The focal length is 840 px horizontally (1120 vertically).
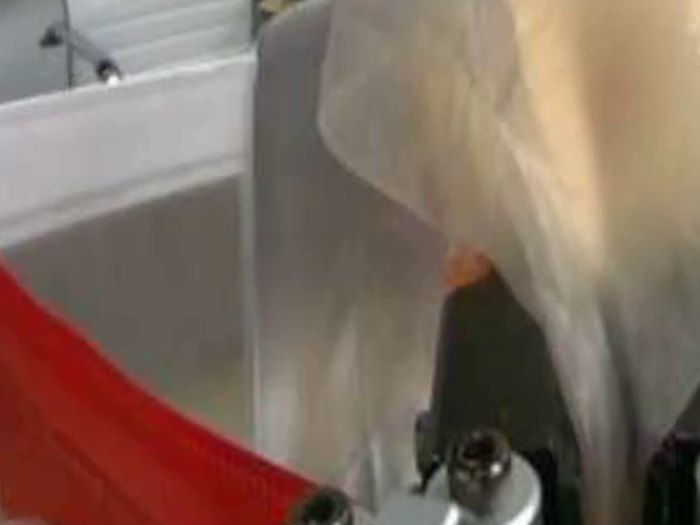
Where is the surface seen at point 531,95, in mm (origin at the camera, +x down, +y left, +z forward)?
(-17, -24, 110)

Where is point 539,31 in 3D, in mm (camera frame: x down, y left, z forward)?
(-23, -25, 108)

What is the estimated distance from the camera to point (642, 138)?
0.336 feet

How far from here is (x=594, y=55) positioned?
0.104 m

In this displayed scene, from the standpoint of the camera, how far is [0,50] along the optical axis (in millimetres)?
2609

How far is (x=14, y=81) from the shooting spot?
2.695 m

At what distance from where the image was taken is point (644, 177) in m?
0.103

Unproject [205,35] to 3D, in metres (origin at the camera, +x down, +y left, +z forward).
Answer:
(-0.392, 0.322, 2.008)

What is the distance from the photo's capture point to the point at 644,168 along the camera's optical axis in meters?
0.103

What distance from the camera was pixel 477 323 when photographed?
0.120 meters

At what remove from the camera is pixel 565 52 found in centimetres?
10.6

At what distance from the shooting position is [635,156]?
0.103 meters
